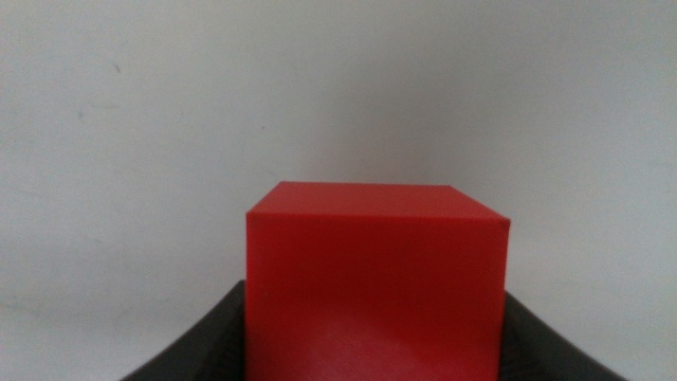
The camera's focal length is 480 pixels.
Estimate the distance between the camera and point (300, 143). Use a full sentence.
Point (300, 143) is at a depth of 16.7 centimetres.

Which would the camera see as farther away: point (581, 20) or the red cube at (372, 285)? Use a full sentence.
Depth comparison of point (581, 20) and the red cube at (372, 285): the farther is point (581, 20).

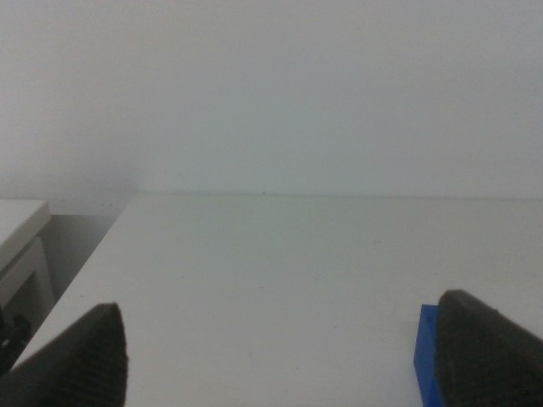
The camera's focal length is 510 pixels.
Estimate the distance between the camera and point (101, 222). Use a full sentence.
Point (101, 222) is at a depth of 68.6 centimetres.

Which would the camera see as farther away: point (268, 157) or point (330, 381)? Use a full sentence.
Depth comparison of point (268, 157) and point (330, 381): the farther is point (268, 157).

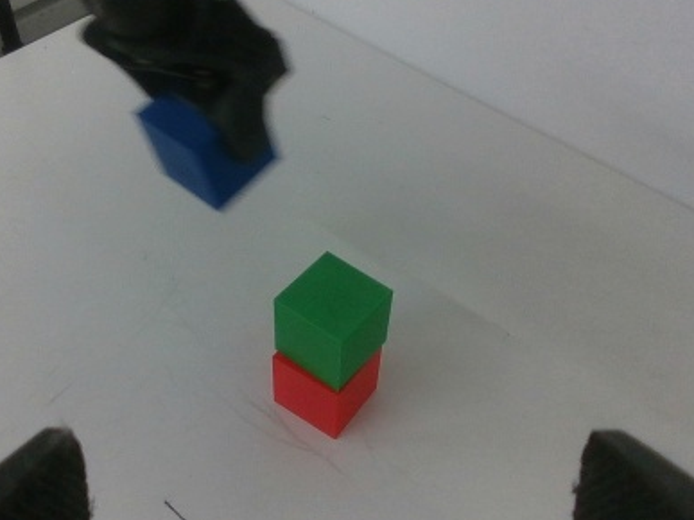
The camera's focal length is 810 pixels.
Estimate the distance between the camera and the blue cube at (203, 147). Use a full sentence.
The blue cube at (203, 147) is at a depth of 39.4 centimetres.

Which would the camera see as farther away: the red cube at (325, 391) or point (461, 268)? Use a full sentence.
Depth comparison of the red cube at (325, 391) and point (461, 268): the farther is point (461, 268).

